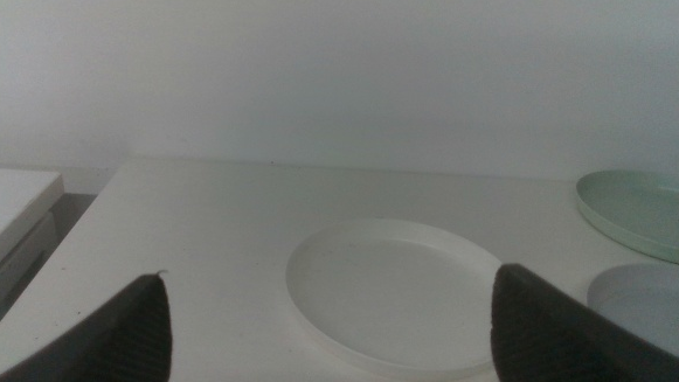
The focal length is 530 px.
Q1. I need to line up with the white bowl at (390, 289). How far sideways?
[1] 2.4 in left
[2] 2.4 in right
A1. 2

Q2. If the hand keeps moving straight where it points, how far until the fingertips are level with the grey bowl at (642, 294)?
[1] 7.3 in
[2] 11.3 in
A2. 2

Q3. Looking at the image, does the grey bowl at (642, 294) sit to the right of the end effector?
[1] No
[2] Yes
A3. 2

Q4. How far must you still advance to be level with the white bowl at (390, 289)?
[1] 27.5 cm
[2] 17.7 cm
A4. 1

